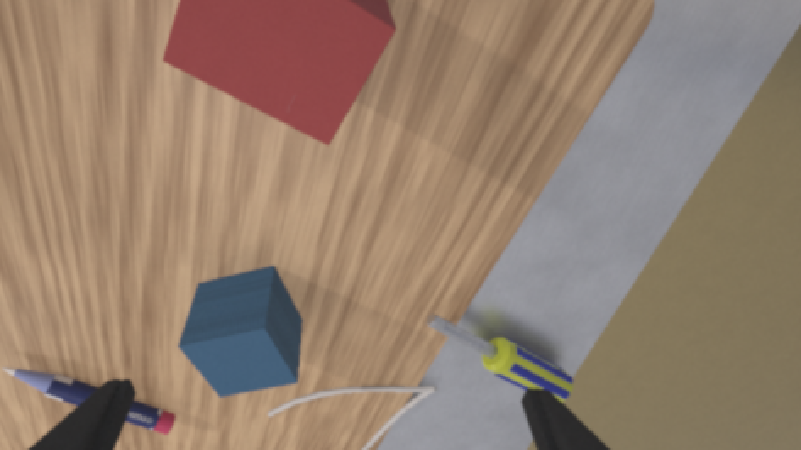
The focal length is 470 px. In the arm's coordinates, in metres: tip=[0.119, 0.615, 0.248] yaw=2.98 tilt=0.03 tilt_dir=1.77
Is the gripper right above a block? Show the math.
Block: pixel (276, 19)
Going straight down, the gripper lands at: (334, 99)
Gap right in the image ≈ -0.019 m
Gap up in the image ≈ 0.049 m
Image right, in the arm's axes = (cos(yaw), sin(yaw)) = (cos(2.98), sin(2.98)) = (-0.987, 0.161)
Image up, in the arm's axes = (-sin(yaw), cos(yaw)) = (-0.161, -0.987)
Move = gap right × image right + gap up × image up = -0.019 × (-0.987, 0.161) + 0.049 × (-0.161, -0.987) = (0.011, -0.051) m
New position = tip + move = (0.119, 0.615) + (0.011, -0.051) = (0.130, 0.564) m
Distance to move = √(0.011² + (-0.051)²) = 0.052 m
Lined up (within 0.02 m)? 0.052 ≥ 0.02, so no
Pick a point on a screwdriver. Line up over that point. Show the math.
Screwdriver: pixel (510, 361)
Going straight down, the gripper lands at: (334, 99)
Gap right in the image ≈ 0.128 m
Gap up in the image ≈ -0.170 m
Image right, in the arm's axes = (cos(yaw), sin(yaw)) = (cos(2.98), sin(2.98)) = (-0.987, 0.161)
Image up, in the arm's axes = (-sin(yaw), cos(yaw)) = (-0.161, -0.987)
Move = gap right × image right + gap up × image up = 0.128 × (-0.987, 0.161) + (-0.170) × (-0.161, -0.987) = (-0.099, 0.188) m
New position = tip + move = (0.119, 0.615) + (-0.099, 0.188) = (0.020, 0.803) m
Distance to move = √((-0.099)² + 0.188²) = 0.212 m
Lined up to begin with (within 0.02 m)? 0.212 ≥ 0.02, so no
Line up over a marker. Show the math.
Marker: pixel (80, 389)
Going straight down, the gripper lands at: (334, 99)
Gap right in the image ≈ -0.195 m
Gap up in the image ≈ -0.232 m
Image right, in the arm's axes = (cos(yaw), sin(yaw)) = (cos(2.98), sin(2.98)) = (-0.987, 0.161)
Image up, in the arm's axes = (-sin(yaw), cos(yaw)) = (-0.161, -0.987)
Move = gap right × image right + gap up × image up = -0.195 × (-0.987, 0.161) + (-0.232) × (-0.161, -0.987) = (0.230, 0.198) m
New position = tip + move = (0.119, 0.615) + (0.230, 0.198) = (0.349, 0.813) m
Distance to move = √(0.230² + 0.198²) = 0.303 m
Lined up to begin with (within 0.02 m)? 0.303 ≥ 0.02, so no
